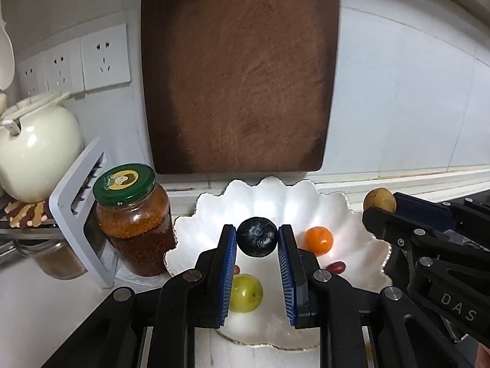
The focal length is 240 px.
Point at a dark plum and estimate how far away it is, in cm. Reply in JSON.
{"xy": [258, 236], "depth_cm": 11.6}
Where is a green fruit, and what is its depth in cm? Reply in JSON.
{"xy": [247, 292], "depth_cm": 23.7}
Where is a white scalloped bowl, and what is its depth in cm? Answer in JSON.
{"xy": [336, 206], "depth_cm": 36.4}
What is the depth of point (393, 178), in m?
0.456
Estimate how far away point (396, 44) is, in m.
0.307
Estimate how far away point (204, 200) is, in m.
0.346
